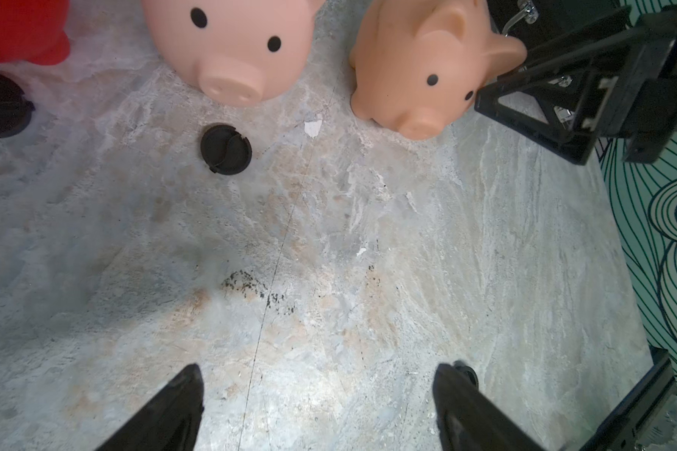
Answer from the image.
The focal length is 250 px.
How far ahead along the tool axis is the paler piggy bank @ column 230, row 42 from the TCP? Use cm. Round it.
10 cm
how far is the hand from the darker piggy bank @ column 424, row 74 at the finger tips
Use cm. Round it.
20 cm
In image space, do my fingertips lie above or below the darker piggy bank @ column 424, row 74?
below
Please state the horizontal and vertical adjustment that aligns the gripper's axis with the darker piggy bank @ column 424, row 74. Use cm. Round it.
8 cm right, 10 cm up
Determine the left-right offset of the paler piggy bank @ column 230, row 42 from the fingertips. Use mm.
45 mm left
